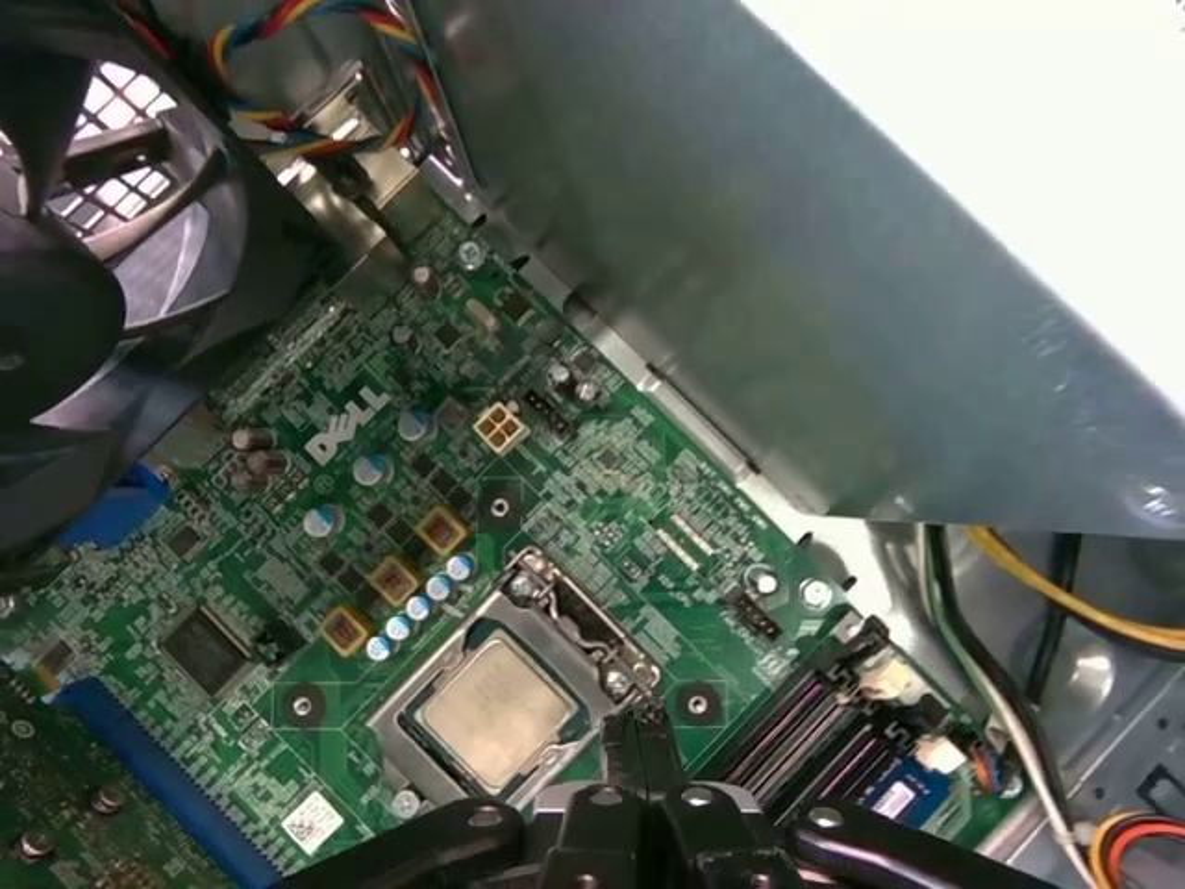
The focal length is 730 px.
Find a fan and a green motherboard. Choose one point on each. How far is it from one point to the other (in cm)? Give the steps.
Fan: pixel (80, 325), depth ≈ 11.0 cm
Green motherboard: pixel (421, 434), depth ≈ 19.7 cm
Gap across the image ≈ 3.5 cm
Depth gap = 19.7 - 11.0 = 8.7 cm
Total distance = √(gap across the image² + depth gap²) = √(3.5² + 8.7²) = 9.4 cm
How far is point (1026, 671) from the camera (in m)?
0.209
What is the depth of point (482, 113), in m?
0.148
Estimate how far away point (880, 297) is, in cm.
8.4
